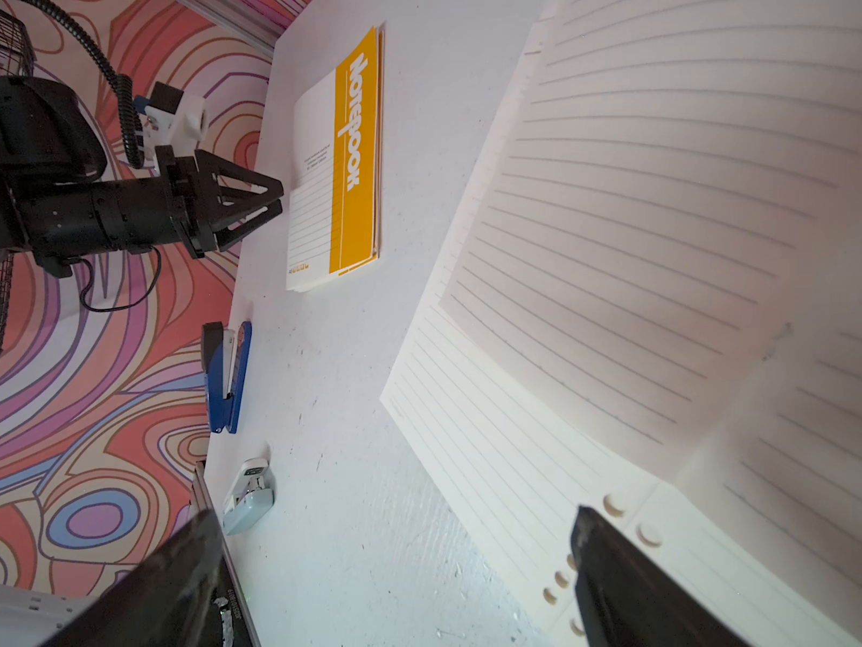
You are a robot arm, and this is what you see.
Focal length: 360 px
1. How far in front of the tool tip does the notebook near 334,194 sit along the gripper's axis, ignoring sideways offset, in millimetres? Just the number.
299
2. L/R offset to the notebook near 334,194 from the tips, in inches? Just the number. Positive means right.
-2.6
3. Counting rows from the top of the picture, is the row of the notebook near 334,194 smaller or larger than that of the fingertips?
smaller
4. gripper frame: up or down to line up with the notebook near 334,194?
up
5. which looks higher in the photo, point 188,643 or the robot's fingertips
the robot's fingertips
